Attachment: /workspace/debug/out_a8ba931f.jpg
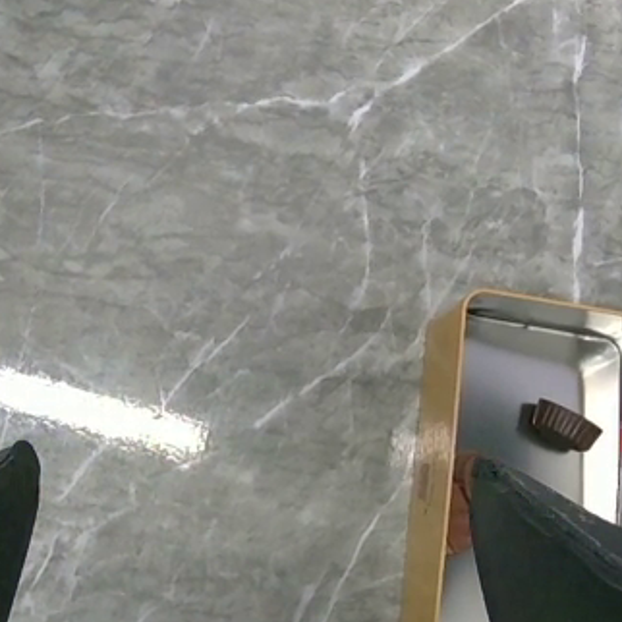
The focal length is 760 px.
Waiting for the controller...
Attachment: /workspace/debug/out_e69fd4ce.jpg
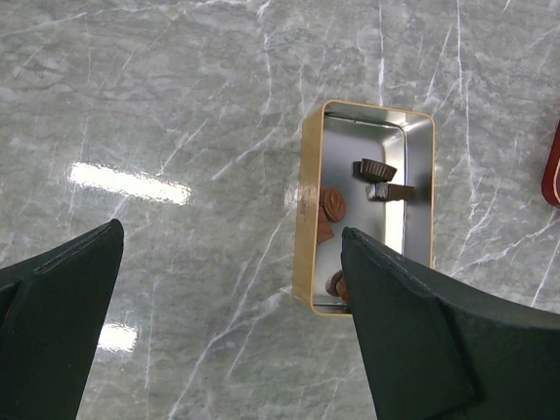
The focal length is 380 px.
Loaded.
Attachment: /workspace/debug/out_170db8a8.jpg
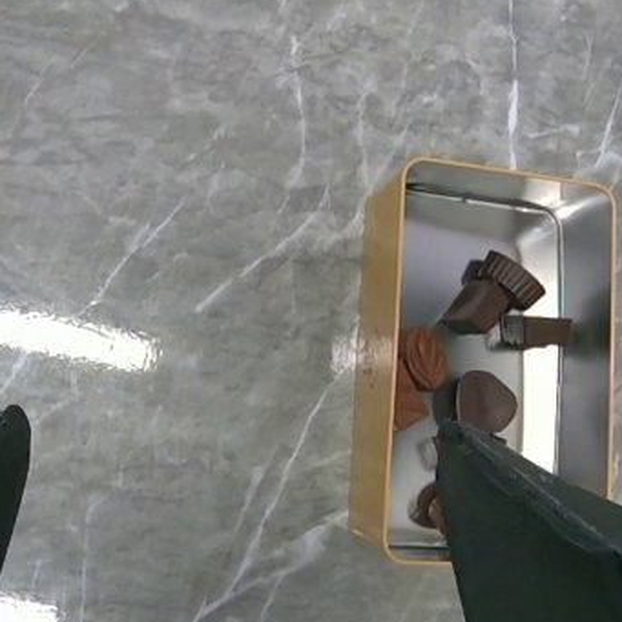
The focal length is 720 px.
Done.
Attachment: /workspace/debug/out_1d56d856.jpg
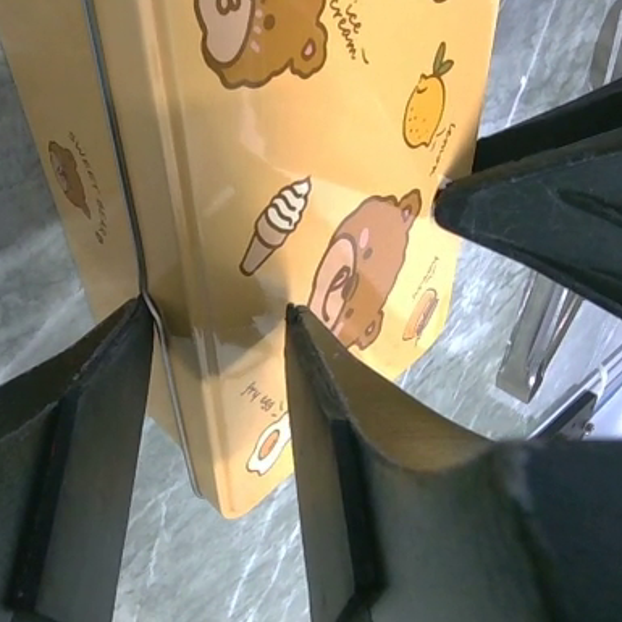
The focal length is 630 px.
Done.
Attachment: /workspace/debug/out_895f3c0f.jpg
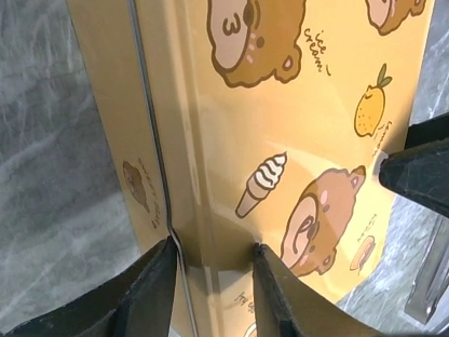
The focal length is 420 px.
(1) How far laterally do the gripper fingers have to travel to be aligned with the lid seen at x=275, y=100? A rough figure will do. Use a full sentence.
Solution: Compared with the fingertips, the lid seen at x=275, y=100 sits off to the side by 2 cm to the right.
